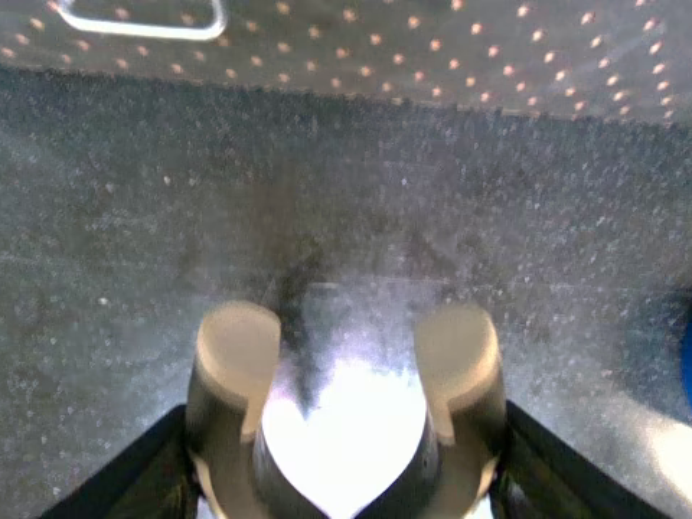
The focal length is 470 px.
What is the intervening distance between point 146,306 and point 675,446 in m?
0.297

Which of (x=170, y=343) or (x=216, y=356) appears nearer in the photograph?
(x=216, y=356)

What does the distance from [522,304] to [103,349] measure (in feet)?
0.717

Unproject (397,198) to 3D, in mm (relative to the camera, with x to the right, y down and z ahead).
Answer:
(27, -32, 249)

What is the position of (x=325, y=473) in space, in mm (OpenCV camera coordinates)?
(-11, 109, 238)

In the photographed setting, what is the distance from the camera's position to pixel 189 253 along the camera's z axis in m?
0.234

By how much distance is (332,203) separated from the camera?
0.244m

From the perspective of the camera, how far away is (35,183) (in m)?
0.225

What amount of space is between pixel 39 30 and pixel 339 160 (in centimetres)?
14.6

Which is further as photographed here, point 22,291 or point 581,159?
point 581,159

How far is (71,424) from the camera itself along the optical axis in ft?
0.732

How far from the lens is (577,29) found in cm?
18.8

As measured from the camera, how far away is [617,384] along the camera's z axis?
26.1cm

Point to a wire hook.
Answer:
(142, 28)

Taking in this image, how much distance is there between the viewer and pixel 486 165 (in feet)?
0.840

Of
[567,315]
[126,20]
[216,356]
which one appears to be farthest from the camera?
[567,315]

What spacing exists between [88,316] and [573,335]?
10.01 inches

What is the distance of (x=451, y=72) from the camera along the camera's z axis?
0.221 m
